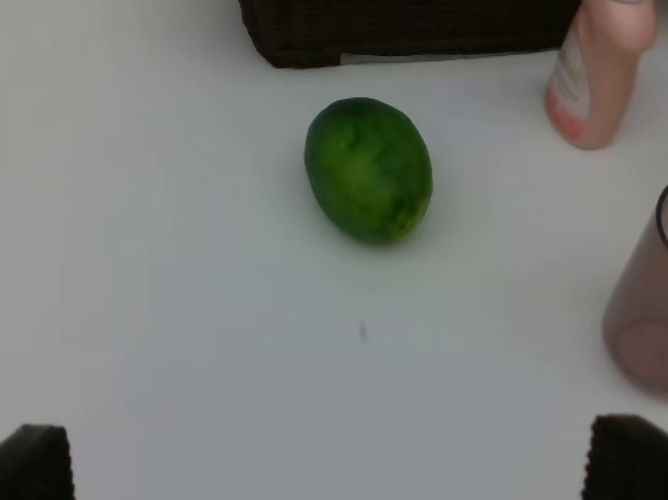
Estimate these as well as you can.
- range to the green fruit at 369,169: 0.422 metres
- Distance (point 291,48, the green fruit at 369,169): 0.134 metres
- point 360,6 compared to point 106,15, nearer: point 360,6
- range to point 162,41: 0.551 metres
